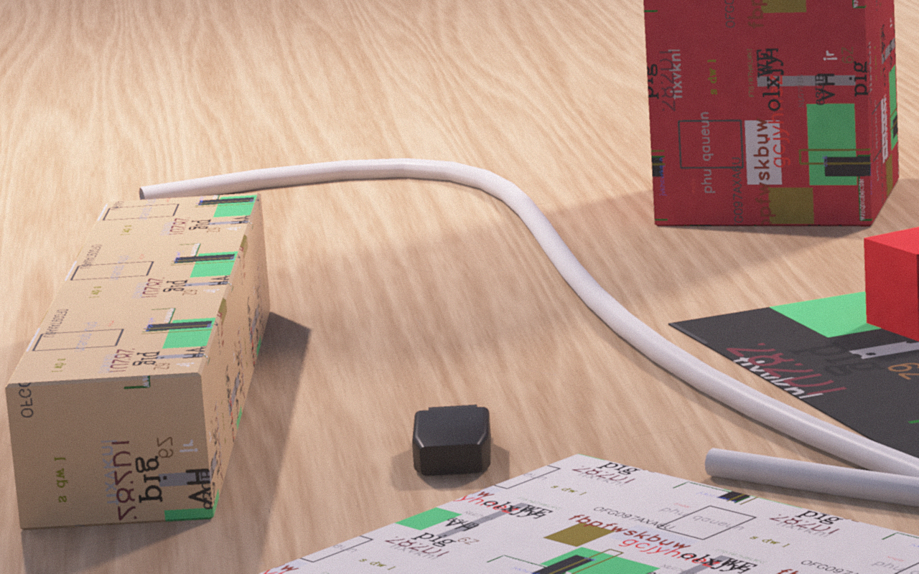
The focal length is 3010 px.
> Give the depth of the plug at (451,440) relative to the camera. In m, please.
0.736m
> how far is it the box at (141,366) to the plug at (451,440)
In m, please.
0.078m
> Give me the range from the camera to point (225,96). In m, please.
1.239m
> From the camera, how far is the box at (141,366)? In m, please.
0.717m
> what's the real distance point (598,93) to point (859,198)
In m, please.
0.257m
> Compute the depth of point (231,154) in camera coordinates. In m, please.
1.126m
